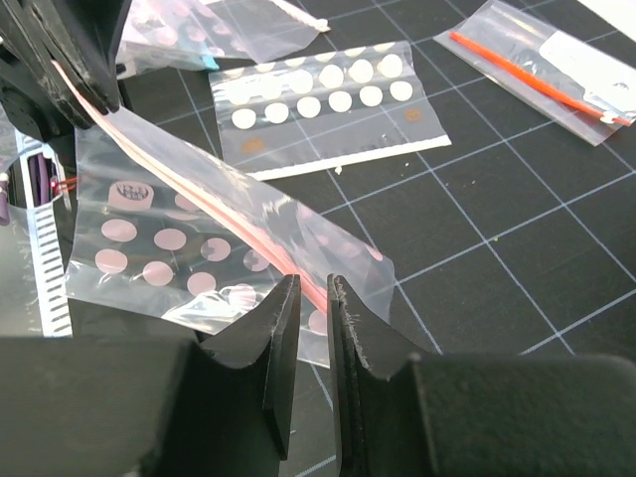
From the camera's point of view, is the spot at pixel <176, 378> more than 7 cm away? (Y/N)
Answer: N
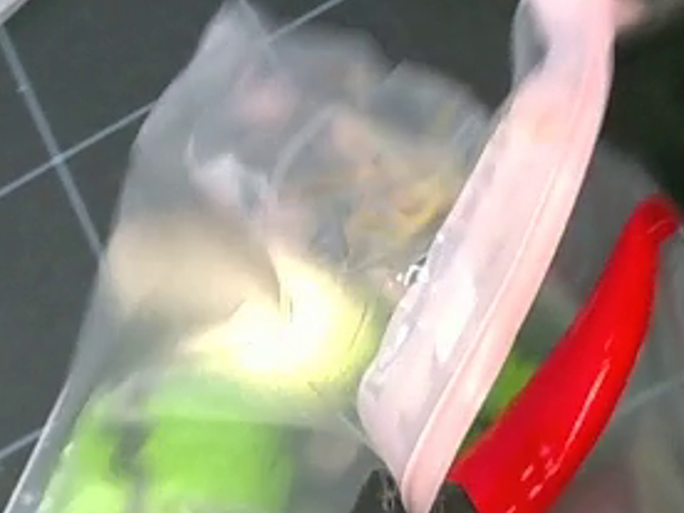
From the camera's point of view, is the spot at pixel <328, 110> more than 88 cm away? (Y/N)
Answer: N
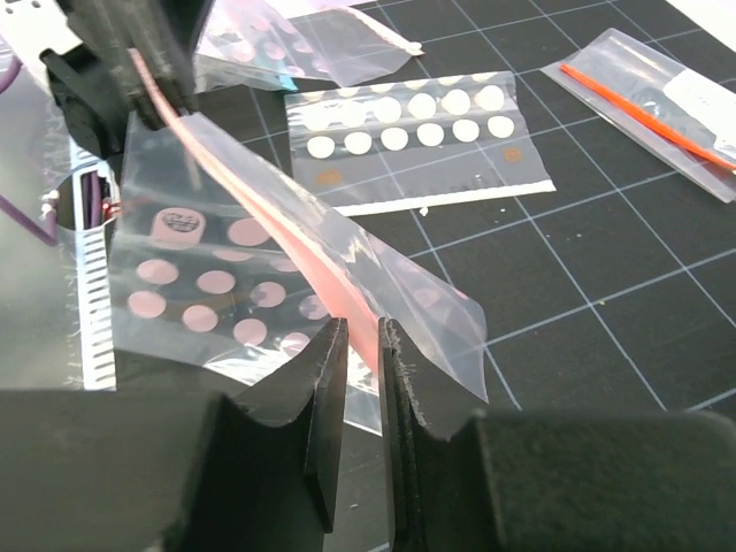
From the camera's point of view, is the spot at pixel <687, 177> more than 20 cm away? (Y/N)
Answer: Y
